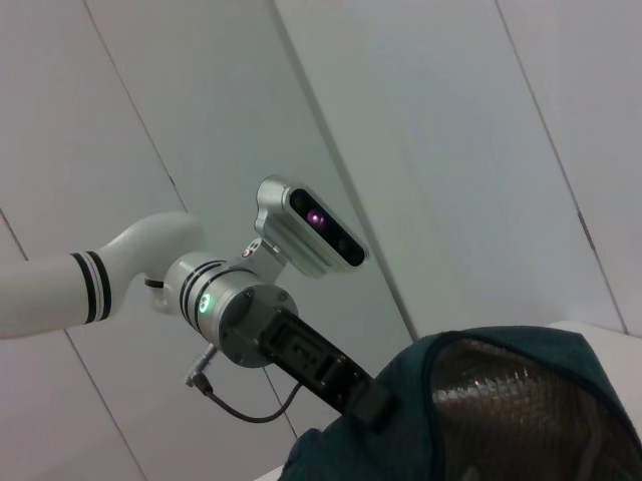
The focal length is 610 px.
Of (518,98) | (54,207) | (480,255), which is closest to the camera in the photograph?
(518,98)

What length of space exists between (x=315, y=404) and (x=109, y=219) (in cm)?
59.3

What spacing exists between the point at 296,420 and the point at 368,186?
58.0 cm

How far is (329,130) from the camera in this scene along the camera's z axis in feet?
3.83

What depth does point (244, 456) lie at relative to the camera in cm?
135.9

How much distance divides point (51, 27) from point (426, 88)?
789mm

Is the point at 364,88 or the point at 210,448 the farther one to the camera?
the point at 210,448

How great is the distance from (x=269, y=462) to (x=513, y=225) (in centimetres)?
90.6

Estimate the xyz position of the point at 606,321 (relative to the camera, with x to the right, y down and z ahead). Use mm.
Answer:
(287, 82, 633)

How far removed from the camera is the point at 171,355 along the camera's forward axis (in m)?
1.31

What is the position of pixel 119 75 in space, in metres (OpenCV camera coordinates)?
(-0.403, -0.323, 1.185)

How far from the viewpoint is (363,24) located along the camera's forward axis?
32.28 inches

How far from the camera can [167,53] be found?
3.891 ft

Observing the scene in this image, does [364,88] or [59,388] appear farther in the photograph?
[59,388]

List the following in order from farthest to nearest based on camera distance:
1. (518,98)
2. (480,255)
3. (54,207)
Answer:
(54,207), (480,255), (518,98)

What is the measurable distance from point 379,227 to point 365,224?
7.2 cm

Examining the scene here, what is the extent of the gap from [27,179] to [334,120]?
61.6 cm

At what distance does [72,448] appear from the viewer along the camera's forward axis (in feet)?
4.33

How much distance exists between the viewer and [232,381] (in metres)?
1.33

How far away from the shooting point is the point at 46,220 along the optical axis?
1226mm

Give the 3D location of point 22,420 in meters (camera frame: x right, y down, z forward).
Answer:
(-0.646, 0.377, 1.297)

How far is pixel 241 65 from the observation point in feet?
3.96

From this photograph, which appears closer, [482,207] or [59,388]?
[482,207]
